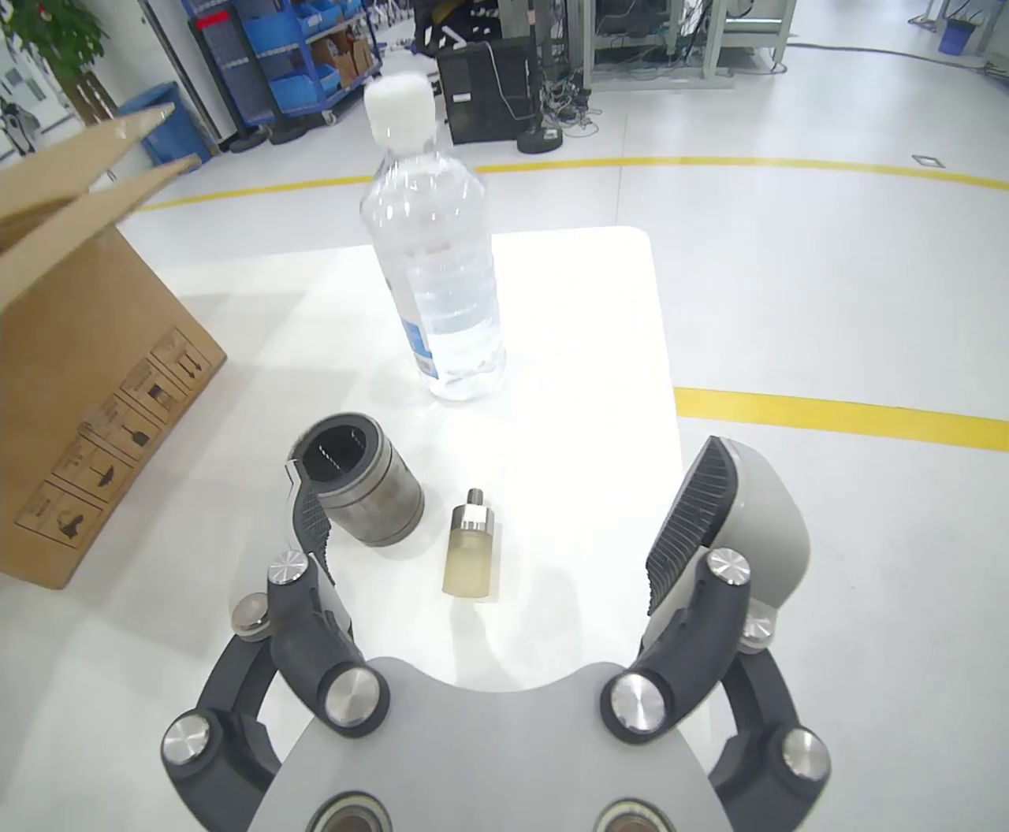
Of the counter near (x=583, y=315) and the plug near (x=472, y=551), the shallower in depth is the plug.
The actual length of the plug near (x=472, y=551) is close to 6 centimetres.
